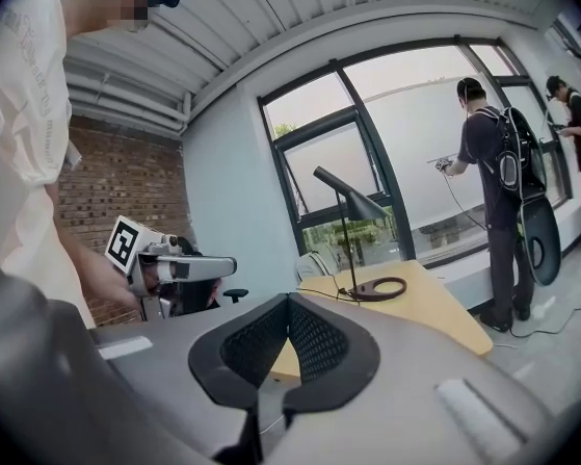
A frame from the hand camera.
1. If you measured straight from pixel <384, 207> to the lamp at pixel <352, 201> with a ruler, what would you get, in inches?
Around 35.6 inches
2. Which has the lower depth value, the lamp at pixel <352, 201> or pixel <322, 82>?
The lamp at pixel <352, 201>
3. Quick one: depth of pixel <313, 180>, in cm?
Around 158.1 centimeters
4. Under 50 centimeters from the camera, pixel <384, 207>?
No
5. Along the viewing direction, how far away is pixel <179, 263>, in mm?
Around 168 millimeters
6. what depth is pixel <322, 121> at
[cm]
Around 121.9 centimeters
